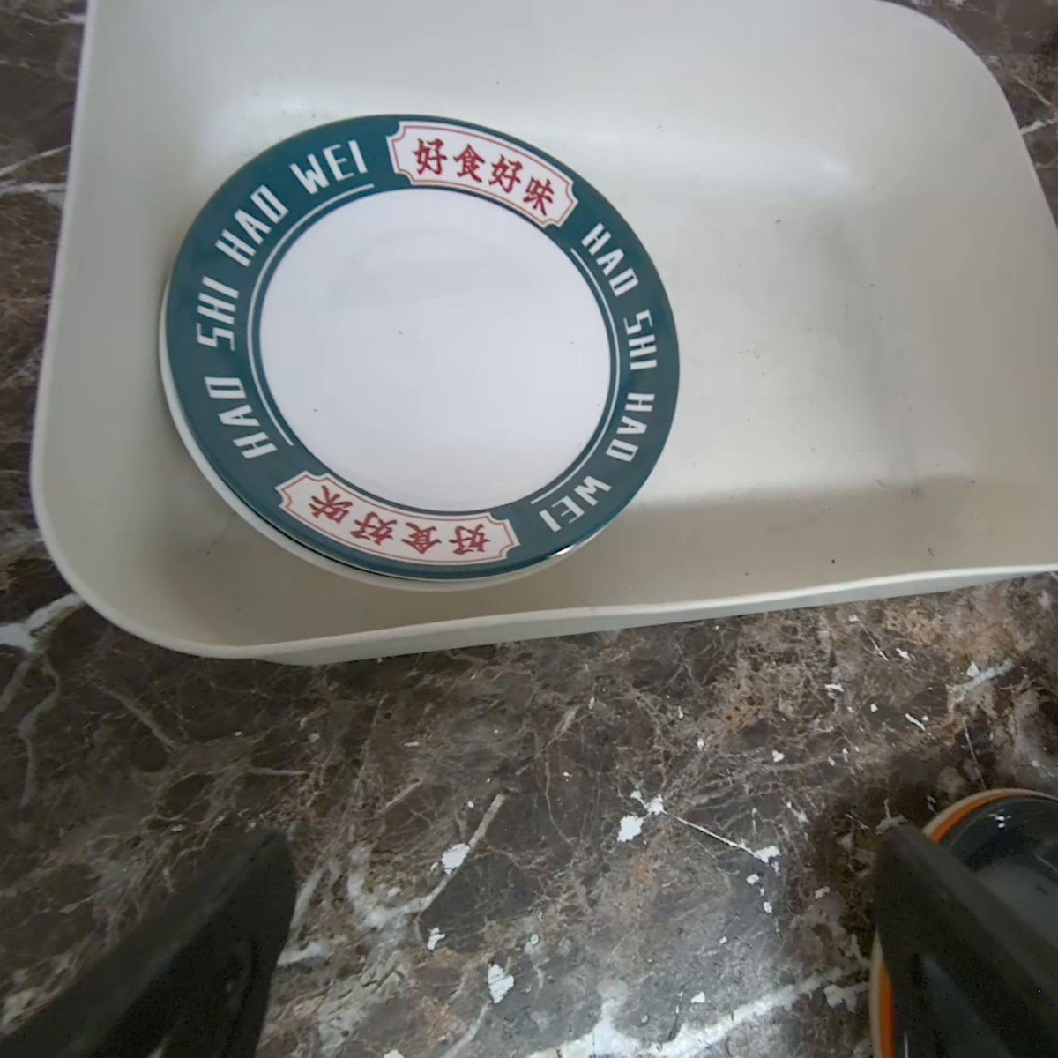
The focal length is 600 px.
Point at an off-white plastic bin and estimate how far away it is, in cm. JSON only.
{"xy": [908, 443], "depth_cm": 30.1}
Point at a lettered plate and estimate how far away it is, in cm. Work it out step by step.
Location: (420, 332)
Endpoints: (160, 351), (675, 351)
Size in the image = 675 - 160 = 515 px
Real size ~ 18.0 cm
Depth = focal length * real size / size in the image = 600 * 18.0 / 515 = 21.0 cm
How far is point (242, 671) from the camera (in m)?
0.206
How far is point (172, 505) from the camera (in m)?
0.200
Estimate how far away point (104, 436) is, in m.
0.163
